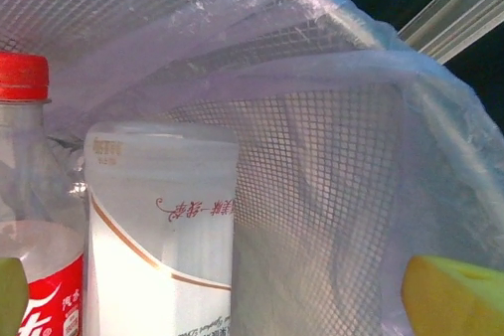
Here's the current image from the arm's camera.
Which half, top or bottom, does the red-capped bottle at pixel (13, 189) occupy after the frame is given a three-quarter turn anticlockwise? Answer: top
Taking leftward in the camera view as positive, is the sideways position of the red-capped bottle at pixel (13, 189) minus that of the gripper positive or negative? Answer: positive
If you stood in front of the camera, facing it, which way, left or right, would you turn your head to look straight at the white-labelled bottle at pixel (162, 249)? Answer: right
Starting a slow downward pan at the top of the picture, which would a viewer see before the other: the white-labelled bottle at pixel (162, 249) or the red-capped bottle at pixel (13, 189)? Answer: the red-capped bottle
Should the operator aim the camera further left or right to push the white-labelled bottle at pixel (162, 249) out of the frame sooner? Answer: right
